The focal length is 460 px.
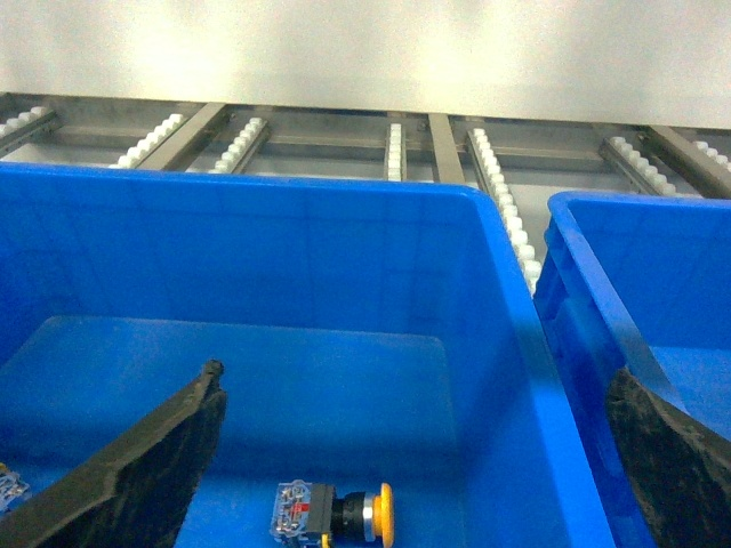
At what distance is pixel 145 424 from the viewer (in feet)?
0.258

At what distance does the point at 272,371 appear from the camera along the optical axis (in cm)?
41.9

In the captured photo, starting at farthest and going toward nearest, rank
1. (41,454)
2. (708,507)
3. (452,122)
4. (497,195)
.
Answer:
(452,122), (497,195), (41,454), (708,507)

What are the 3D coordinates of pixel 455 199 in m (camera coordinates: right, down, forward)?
(0.064, -0.070, 0.365)

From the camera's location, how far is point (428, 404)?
400 mm

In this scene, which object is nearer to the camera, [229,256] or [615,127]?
[229,256]

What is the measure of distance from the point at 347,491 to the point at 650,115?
0.983 metres

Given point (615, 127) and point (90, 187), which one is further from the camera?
point (615, 127)

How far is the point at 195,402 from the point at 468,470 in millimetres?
289

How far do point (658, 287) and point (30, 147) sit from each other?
1.165 meters

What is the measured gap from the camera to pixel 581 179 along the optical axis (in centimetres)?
100.2

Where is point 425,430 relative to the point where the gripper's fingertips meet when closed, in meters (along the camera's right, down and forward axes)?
(0.033, 0.097, 0.280)

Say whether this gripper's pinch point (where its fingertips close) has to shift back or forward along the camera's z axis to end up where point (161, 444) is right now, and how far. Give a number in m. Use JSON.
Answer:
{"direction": "back", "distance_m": 0.027}

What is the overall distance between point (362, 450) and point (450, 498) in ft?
0.249

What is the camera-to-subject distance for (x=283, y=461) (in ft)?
1.169

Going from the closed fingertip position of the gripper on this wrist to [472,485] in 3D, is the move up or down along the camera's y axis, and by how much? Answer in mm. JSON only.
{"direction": "down", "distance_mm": 116}

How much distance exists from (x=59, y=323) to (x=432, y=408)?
1.219ft

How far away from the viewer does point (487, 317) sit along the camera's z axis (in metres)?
0.307

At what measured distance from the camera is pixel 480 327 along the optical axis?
324mm

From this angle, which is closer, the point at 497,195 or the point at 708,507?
the point at 708,507

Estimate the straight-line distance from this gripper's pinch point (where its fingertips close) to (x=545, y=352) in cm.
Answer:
16.0

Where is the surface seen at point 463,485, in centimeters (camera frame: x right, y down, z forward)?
(6.7, 15.0, 34.5)

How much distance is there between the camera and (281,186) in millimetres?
363

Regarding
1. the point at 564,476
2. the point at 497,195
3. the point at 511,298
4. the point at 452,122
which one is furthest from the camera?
the point at 452,122

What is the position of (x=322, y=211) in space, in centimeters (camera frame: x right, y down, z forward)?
(-4.3, -6.2, 37.5)

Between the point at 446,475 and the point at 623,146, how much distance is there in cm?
84.0

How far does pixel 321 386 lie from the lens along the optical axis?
41.0 centimetres
